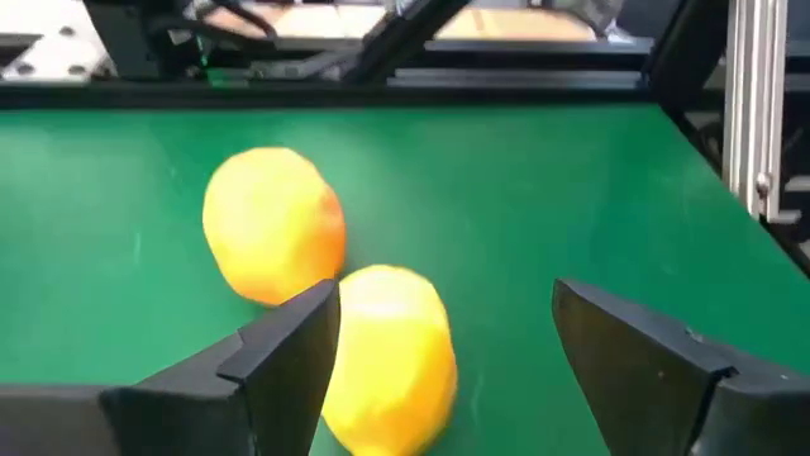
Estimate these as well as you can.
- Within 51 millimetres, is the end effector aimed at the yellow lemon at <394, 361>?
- Yes
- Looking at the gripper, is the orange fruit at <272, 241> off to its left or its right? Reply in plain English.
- Relative to the gripper, the orange fruit at <272, 241> is on the left.
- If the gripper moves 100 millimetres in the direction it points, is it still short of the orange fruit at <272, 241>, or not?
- No
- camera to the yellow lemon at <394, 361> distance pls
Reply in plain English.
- In camera coordinates, the yellow lemon at <394, 361> has a depth of 121 millimetres.
